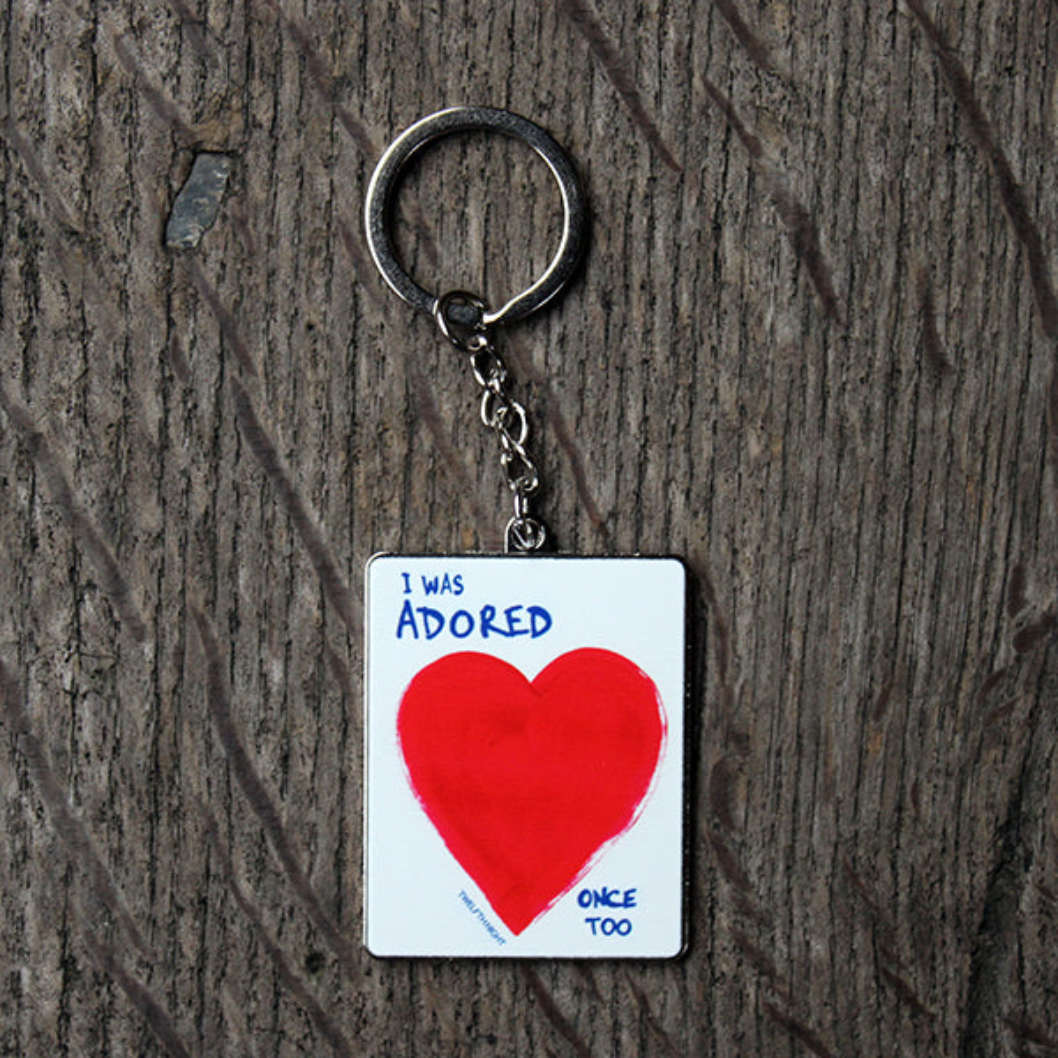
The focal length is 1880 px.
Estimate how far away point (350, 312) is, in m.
0.26
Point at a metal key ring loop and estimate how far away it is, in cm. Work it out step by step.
Position in the image: (461, 126)
Edge pixels: (371, 178), (584, 231)
Size in pixels = sqrt((584 - 371)**2 + (231 - 178)**2) = 219 px
True size ~ 3.0 cm
Distance = focal length * true size / size in pixels = 1880 * 3.0 / 219 = 25.8 cm
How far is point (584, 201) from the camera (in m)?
0.26
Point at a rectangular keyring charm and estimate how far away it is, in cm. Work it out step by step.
Position in the image: (524, 757)
Edge pixels: (524, 556), (524, 954)
Size in pixels = 954 - 556 = 398 px
True size ~ 5.4 cm
Distance = focal length * true size / size in pixels = 1880 * 5.4 / 398 = 25.5 cm
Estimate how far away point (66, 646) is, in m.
0.26
